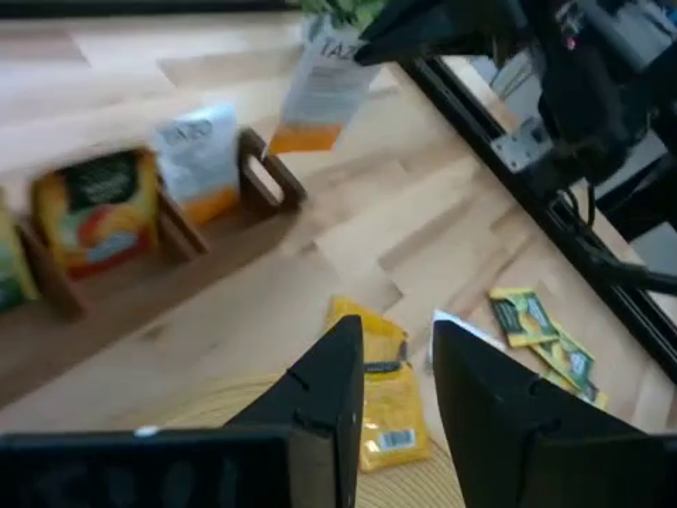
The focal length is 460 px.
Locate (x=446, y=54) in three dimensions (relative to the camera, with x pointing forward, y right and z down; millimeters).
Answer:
(244, 58, -108)

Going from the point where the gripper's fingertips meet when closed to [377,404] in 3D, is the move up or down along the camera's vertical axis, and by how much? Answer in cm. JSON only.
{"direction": "down", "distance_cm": 9.2}

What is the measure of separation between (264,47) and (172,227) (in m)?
0.296

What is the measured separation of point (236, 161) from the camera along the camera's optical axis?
34.2 centimetres

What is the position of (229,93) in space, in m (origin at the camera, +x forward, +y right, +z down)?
(0.445, -0.104, -0.154)

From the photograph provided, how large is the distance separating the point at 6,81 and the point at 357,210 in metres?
0.292

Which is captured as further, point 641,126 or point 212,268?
point 641,126

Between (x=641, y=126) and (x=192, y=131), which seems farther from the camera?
(x=641, y=126)

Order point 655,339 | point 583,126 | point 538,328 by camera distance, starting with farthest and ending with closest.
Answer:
1. point 655,339
2. point 538,328
3. point 583,126

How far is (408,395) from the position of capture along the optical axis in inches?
13.96

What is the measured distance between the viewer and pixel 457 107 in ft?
2.021

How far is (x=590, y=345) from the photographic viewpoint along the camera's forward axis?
1.672 feet

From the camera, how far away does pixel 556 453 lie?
0.052m

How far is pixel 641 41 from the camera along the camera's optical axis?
30.47 inches

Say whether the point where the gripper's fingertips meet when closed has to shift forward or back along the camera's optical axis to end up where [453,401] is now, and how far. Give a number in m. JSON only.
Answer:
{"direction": "back", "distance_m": 0.020}

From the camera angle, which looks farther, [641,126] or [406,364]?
[641,126]

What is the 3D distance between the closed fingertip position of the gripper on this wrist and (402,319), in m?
0.296

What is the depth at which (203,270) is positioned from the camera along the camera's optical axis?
0.297 meters

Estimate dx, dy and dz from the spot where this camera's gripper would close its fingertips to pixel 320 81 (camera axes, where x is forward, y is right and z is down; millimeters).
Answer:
(134, -25, -111)

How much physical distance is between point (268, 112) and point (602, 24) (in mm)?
652

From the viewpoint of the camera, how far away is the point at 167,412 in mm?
277

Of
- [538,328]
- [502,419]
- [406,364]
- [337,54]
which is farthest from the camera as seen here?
[538,328]

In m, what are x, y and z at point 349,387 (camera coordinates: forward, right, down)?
(0.072, 0.002, 0.021)

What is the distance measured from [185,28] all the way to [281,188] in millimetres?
240

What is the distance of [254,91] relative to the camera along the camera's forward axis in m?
0.465

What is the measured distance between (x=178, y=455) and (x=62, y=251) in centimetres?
26.4

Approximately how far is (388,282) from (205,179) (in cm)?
18.3
